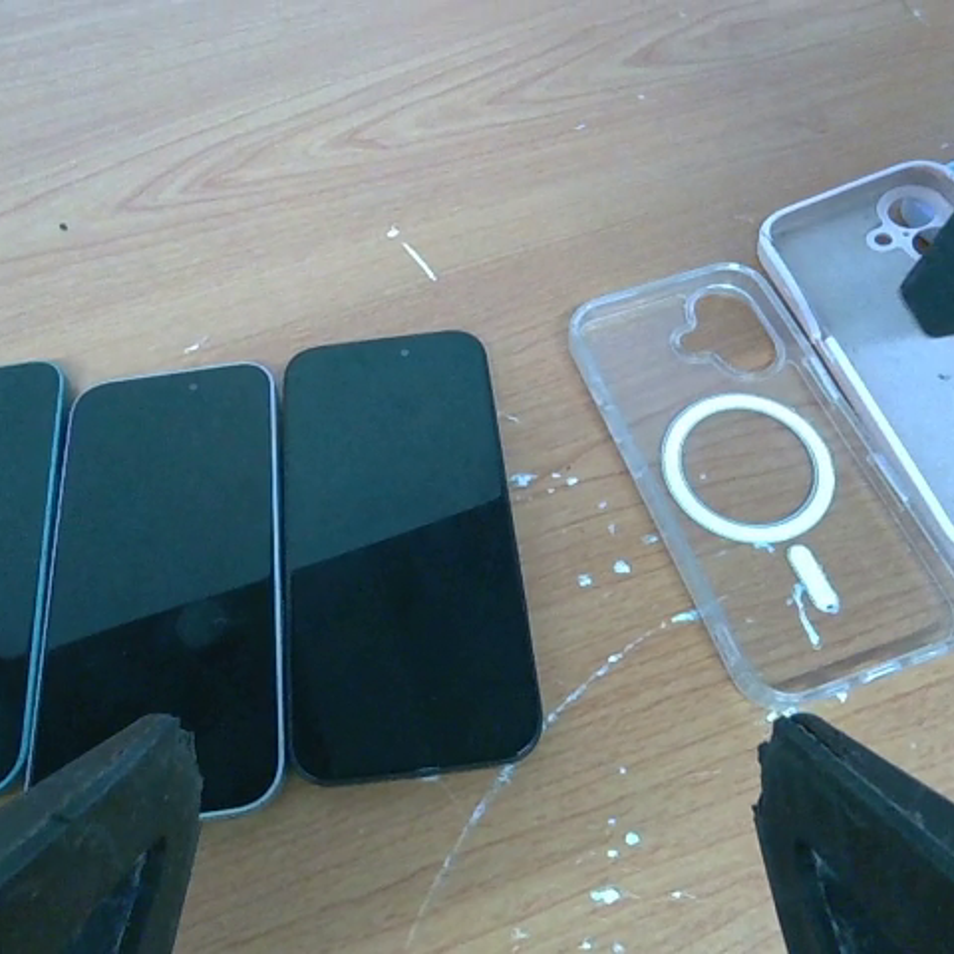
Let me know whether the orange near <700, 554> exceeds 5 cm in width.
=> not in frame
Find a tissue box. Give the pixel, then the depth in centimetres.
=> not in frame
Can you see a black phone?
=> yep
